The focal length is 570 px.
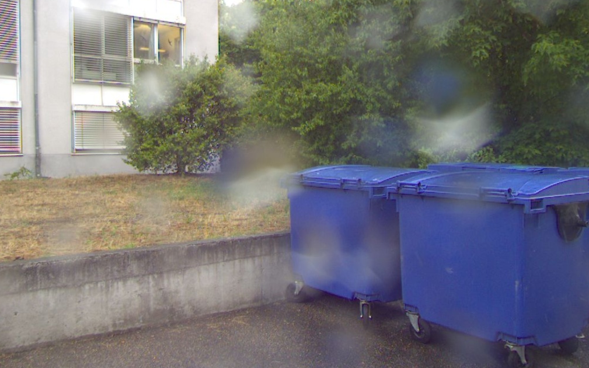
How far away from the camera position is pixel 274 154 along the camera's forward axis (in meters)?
12.1

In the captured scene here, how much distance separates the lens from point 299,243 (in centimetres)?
568

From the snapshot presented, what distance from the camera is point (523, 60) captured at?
28.5ft

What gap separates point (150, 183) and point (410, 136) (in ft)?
18.2

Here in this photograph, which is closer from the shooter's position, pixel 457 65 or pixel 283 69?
pixel 457 65

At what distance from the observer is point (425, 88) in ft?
31.7

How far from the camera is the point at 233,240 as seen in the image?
5520 millimetres

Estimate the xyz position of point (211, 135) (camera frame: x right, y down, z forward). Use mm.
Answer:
(-2176, -1224, 14825)

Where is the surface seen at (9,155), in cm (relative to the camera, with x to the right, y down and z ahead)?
(-820, -78, 1559)

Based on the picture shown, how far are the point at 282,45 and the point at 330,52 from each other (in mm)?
2071

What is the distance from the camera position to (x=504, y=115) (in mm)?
10948

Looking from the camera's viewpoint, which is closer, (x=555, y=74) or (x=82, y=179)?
(x=555, y=74)

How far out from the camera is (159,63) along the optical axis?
50.0ft

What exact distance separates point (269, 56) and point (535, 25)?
4.35m

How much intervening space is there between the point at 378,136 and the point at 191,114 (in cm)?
638

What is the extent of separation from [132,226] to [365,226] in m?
2.60

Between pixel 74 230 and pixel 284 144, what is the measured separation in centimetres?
559

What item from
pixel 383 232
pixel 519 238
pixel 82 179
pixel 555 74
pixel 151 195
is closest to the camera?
pixel 519 238

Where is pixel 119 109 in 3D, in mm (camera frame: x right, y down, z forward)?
(-4544, -1861, 14435)

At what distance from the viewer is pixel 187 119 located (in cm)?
1458

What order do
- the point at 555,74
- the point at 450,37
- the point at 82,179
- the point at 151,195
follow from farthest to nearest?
the point at 82,179 → the point at 555,74 → the point at 151,195 → the point at 450,37

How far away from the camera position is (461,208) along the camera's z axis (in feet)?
14.3
